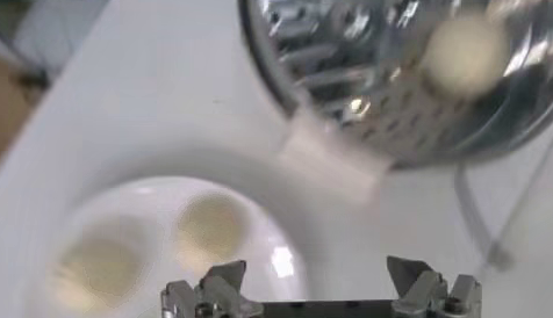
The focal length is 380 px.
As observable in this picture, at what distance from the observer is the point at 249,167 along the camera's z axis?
0.483 m

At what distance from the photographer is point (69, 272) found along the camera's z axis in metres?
0.439

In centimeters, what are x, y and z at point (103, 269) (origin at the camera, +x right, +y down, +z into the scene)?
(-19.8, 12.8, 44.9)

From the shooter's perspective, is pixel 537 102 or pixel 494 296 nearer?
pixel 537 102

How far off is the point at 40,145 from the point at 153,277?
0.643 ft

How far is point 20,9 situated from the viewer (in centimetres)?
100.6

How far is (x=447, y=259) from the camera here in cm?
51.7

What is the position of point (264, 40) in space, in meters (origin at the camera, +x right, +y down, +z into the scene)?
(-0.009, -0.099, 0.329)

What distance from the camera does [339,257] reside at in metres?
0.496

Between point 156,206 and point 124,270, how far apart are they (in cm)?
8.6

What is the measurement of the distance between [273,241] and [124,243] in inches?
6.81

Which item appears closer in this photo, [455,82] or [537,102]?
[537,102]

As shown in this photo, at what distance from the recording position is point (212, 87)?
18.85 inches

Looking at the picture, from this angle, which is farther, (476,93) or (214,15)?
(214,15)

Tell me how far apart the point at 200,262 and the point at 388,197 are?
25.8cm

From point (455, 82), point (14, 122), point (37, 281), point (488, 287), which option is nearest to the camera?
point (455, 82)

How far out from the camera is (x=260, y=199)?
19.05 inches

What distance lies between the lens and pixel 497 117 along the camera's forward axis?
322mm

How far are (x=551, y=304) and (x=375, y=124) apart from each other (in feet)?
1.485

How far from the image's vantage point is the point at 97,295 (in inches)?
17.67

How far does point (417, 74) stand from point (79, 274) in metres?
0.422

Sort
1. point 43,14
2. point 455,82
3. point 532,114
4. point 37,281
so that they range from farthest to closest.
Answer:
point 43,14
point 37,281
point 455,82
point 532,114

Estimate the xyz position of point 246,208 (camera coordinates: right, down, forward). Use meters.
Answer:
(-0.034, 0.059, 0.455)
